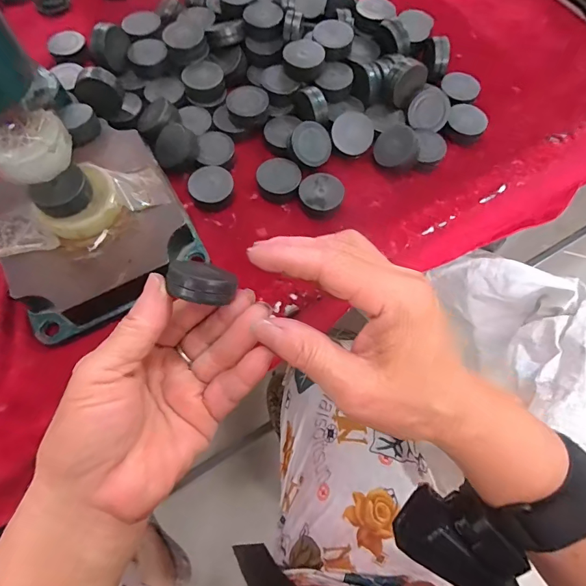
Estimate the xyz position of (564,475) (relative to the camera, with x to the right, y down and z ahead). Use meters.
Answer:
(0.127, 0.086, 0.186)

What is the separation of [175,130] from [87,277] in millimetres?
138

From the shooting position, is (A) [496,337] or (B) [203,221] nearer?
(B) [203,221]

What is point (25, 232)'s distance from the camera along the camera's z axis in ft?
0.855

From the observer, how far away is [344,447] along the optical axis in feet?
1.171

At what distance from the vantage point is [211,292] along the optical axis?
0.192 m

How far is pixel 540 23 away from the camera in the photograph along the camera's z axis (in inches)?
15.89

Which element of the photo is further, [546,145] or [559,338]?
[559,338]

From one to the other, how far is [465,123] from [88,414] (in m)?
0.327

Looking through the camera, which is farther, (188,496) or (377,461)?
(188,496)

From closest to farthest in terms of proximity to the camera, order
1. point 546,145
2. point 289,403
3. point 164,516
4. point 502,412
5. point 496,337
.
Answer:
point 502,412 → point 546,145 → point 289,403 → point 496,337 → point 164,516

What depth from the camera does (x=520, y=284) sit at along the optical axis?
1.616 ft

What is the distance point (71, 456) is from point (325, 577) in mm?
255

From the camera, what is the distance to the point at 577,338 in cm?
43.4

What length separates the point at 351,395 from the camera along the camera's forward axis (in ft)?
0.572

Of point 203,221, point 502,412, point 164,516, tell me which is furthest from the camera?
point 164,516

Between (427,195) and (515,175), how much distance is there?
0.073 m

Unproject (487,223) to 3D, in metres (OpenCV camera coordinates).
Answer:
(0.180, -0.064, 0.371)

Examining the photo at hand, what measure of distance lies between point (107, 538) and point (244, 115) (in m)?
0.287

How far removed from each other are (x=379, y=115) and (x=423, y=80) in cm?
4.0

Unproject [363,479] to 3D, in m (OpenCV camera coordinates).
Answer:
(0.061, 0.162, 0.346)

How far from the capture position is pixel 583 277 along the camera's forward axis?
3.822 feet

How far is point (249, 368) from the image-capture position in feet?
0.652
